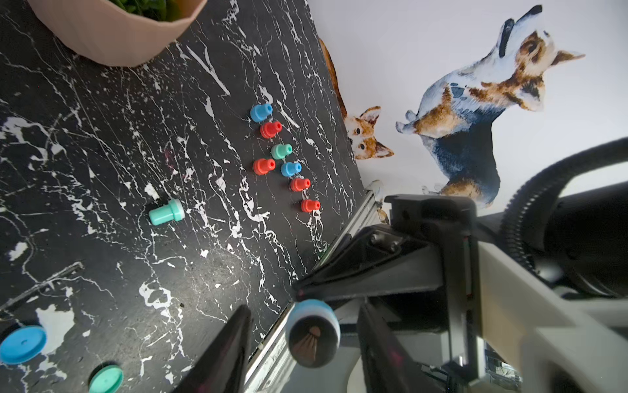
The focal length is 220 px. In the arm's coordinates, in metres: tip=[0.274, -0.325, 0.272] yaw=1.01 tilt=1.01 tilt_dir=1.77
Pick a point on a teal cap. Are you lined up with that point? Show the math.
Teal cap: pixel (104, 378)
Going straight down, the gripper lands at: (142, 260)
Gap right in the image ≈ -0.023 m
Gap up in the image ≈ -0.109 m
Image right, in the arm's axes = (cos(yaw), sin(yaw)) = (cos(1.01), sin(1.01)) = (0.532, 0.847)
Image up, in the arm's axes = (-sin(yaw), cos(yaw)) = (-0.847, 0.532)
Move = gap right × image right + gap up × image up = -0.023 × (0.532, 0.847) + (-0.109) × (-0.847, 0.532) = (0.080, -0.077) m
Goal = tip + move = (0.274, -0.325) + (0.080, -0.077) = (0.354, -0.402) m
Distance to move = √(0.080² + (-0.077)²) = 0.111 m
Lined up (within 0.02 m)? 0.111 ≥ 0.02, so no
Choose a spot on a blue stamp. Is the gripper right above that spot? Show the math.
Blue stamp: pixel (313, 334)
Going straight down, the gripper lands at: (142, 260)
Gap right in the image ≈ 0.014 m
Gap up in the image ≈ -0.013 m
Image right, in the arm's axes = (cos(yaw), sin(yaw)) = (cos(1.01), sin(1.01)) = (0.532, 0.847)
Image up, in the arm's axes = (-sin(yaw), cos(yaw)) = (-0.847, 0.532)
Move = gap right × image right + gap up × image up = 0.014 × (0.532, 0.847) + (-0.013) × (-0.847, 0.532) = (0.018, 0.005) m
Goal = tip + move = (0.274, -0.325) + (0.018, 0.005) = (0.292, -0.320) m
Distance to move = √(0.018² + 0.005²) = 0.019 m
Lined up (within 0.02 m)? 0.019 < 0.02, so yes
